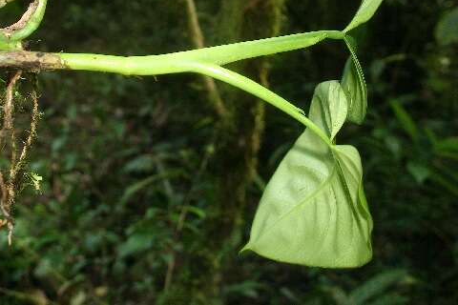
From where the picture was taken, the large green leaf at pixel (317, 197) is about 0.420 m away.
